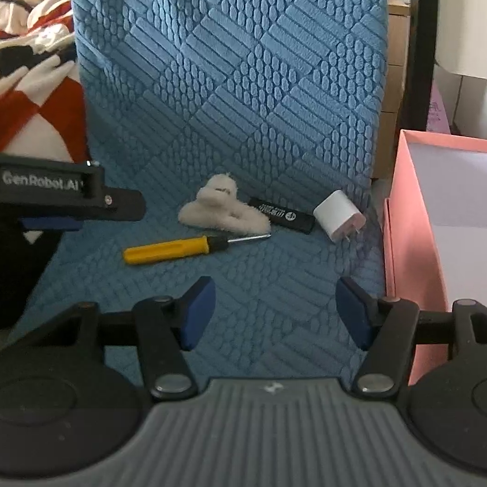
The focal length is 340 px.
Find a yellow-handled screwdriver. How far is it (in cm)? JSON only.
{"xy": [172, 250], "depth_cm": 35.0}
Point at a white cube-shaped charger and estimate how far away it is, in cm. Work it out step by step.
Position in the image: (337, 217)
Edge pixels: (323, 201), (352, 233)
Size in pixels = √((352 − 323)² + (233 − 201)²) = 43 px
Physical size ≈ 4.8 cm
Distance from the camera = focal length × physical size / size in pixels = 340 × 4.8 / 43 = 38.0 cm
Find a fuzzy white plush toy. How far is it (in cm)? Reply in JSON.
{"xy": [219, 207], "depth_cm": 37.3}
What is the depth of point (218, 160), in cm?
39.5
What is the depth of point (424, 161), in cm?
33.3
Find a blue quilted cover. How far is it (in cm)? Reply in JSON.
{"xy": [224, 77], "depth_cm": 34.1}
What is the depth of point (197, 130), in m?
0.378
